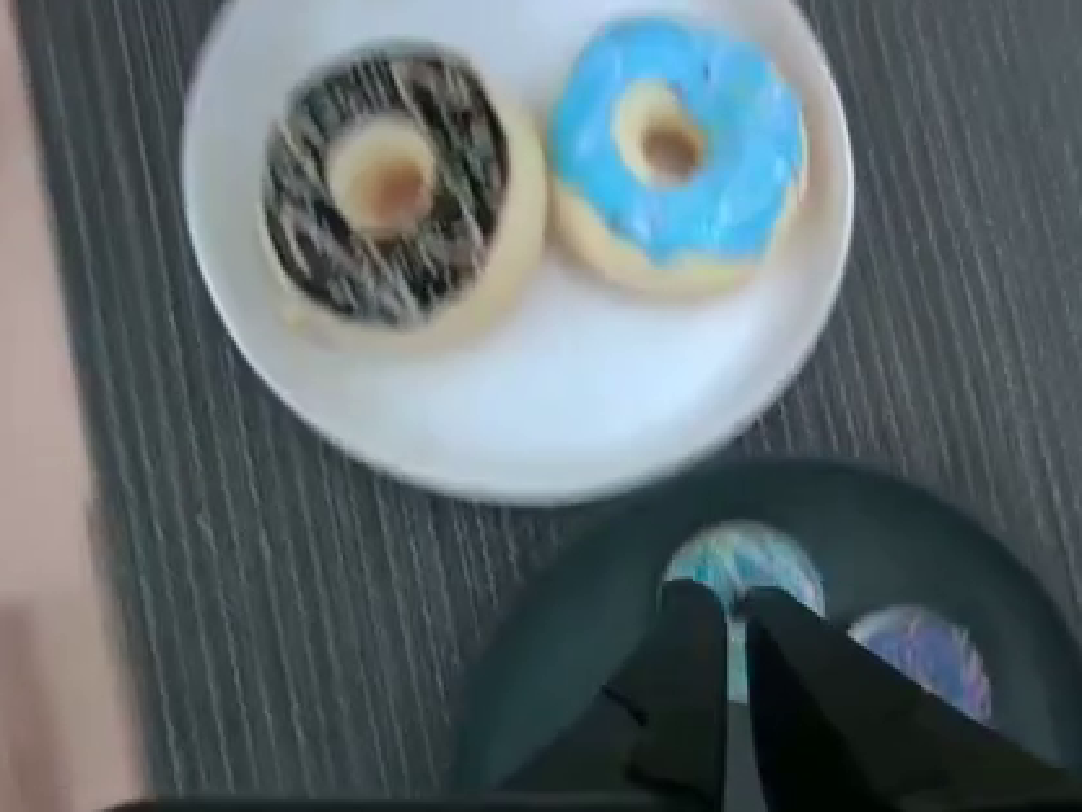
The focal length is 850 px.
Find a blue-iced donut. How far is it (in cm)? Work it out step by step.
Position in the image: (678, 133)
Edges: (550, 127), (799, 190)
Span in the image = √((799 − 550)² + (190 − 127)²) = 257 px
True span ≈ 7.4 cm
Distance = focal length × true span ÷ span in the image = 850 × 7.4 ÷ 257 = 24.5 cm
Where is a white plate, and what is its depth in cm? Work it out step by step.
Position in the image: (613, 385)
Edges: (195, 251), (847, 251)
Span in the image = 847 − 195 = 652 px
True span ≈ 18.8 cm
Distance = focal length × true span ÷ span in the image = 850 × 18.8 ÷ 652 = 24.5 cm
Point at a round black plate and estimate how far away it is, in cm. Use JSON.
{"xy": [901, 553], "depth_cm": 26.2}
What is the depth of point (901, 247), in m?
0.284
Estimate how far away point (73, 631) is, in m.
0.245
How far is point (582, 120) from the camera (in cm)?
23.8
